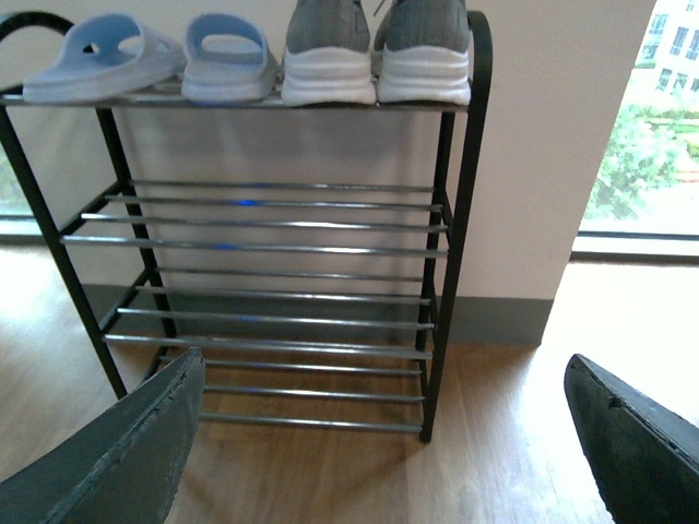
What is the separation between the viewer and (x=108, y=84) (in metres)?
0.45

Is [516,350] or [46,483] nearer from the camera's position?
[46,483]

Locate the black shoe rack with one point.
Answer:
(455, 195)

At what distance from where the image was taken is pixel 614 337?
3.041 feet

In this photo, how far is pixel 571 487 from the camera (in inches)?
25.21

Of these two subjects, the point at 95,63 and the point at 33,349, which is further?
the point at 33,349

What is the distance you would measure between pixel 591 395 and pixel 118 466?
0.291 ft

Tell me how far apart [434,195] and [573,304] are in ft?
1.90

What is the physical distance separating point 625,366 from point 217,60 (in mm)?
897

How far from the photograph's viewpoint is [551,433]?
722 millimetres

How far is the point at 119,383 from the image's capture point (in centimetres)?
65.9

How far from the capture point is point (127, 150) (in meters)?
0.68

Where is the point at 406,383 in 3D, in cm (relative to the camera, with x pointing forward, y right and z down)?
(80.9, 10.6, 21.7)

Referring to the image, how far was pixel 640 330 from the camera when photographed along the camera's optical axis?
0.95 metres

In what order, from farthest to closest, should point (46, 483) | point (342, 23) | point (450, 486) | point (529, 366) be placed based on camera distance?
point (529, 366)
point (450, 486)
point (342, 23)
point (46, 483)

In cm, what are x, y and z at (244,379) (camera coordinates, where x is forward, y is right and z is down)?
(81.8, -19.9, 21.2)

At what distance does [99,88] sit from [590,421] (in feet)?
1.74

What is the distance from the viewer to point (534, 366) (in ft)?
2.81
